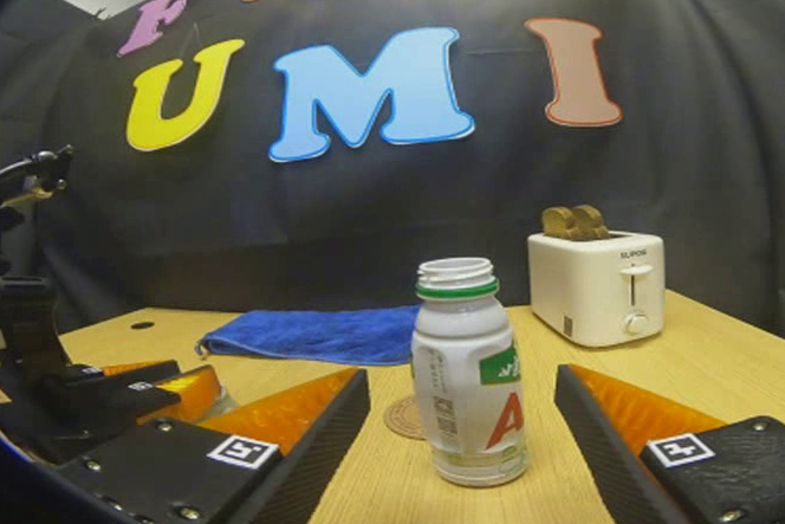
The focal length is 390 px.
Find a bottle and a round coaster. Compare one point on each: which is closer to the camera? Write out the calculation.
Bottle: at (467, 368), depth ~ 19.5 cm
Round coaster: at (404, 421), depth ~ 31.3 cm
Compare the depths: 19.5 < 31.3
Closer: bottle
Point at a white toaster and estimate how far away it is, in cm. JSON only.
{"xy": [594, 277], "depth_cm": 39.7}
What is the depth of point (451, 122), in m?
0.629
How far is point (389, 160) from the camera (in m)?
0.651
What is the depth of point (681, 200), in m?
0.624
